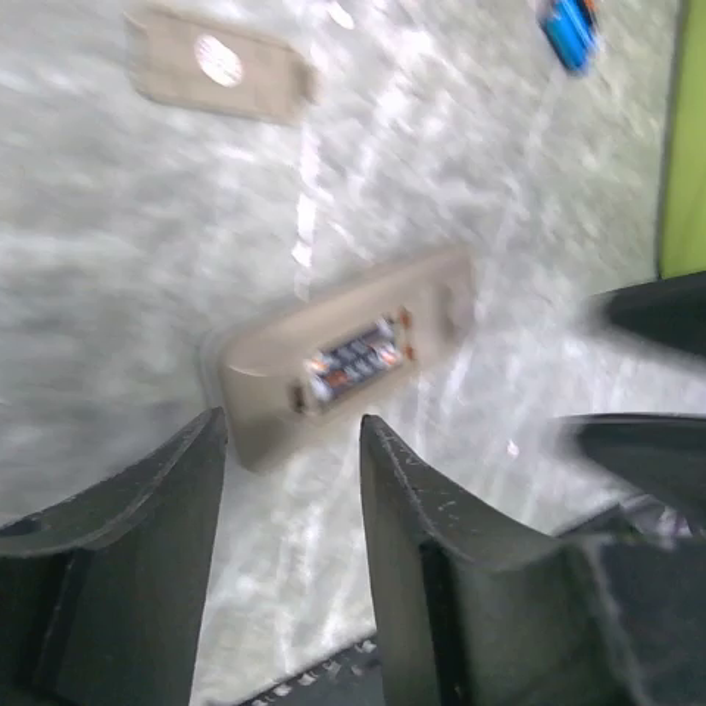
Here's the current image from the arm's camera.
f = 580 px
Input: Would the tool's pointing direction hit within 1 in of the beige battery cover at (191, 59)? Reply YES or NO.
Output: NO
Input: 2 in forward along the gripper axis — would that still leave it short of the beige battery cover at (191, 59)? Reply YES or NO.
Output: YES
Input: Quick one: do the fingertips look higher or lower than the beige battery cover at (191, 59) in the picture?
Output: lower
